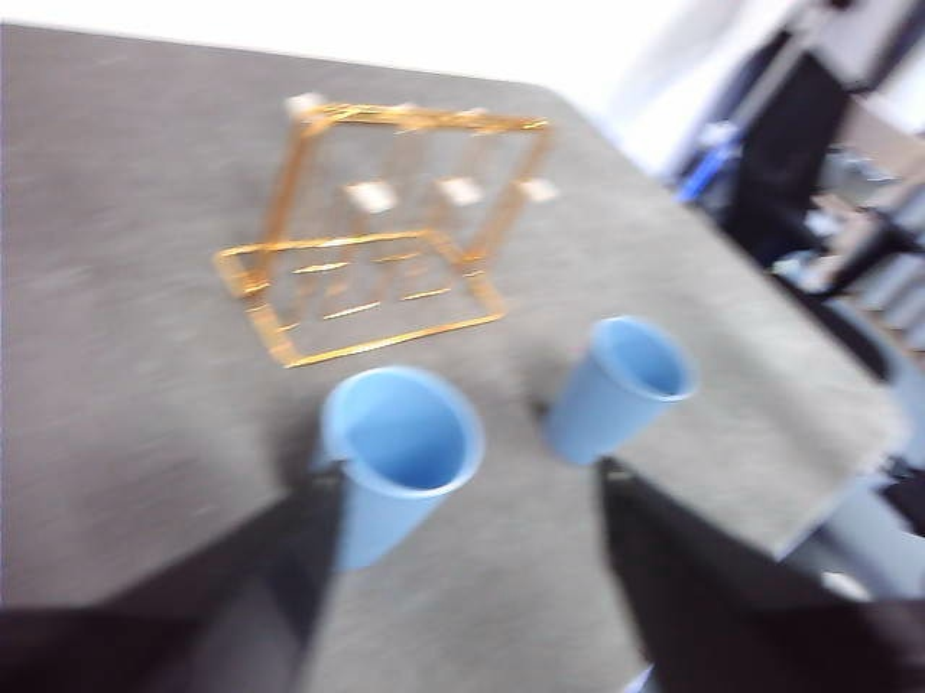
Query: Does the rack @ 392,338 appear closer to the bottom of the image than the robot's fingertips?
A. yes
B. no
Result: B
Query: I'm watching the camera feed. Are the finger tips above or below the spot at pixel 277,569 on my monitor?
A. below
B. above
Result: B
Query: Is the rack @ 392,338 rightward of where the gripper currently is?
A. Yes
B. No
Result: B
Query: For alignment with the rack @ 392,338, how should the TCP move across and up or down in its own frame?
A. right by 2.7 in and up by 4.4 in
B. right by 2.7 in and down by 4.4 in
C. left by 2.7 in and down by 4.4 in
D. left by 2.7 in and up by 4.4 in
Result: C
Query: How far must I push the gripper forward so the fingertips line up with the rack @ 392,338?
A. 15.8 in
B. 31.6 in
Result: A
